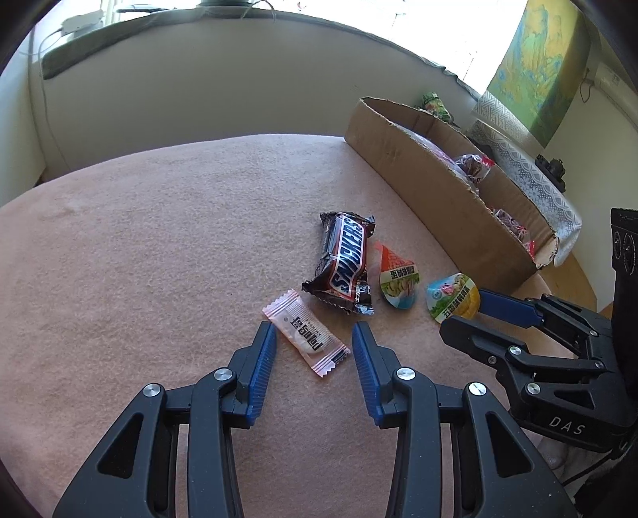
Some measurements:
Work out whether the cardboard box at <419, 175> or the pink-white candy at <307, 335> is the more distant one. the cardboard box
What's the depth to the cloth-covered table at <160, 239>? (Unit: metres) 0.140 m
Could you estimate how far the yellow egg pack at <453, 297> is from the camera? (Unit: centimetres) 14.8 cm
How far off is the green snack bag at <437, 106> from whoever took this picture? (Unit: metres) 0.640 m
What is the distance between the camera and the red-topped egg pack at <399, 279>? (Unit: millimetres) 142 mm
